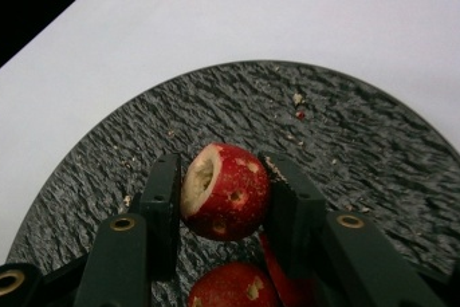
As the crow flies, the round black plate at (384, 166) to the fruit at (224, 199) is 71 millimeters.
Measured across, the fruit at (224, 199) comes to 26 millimeters.
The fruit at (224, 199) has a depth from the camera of 81 millimeters.
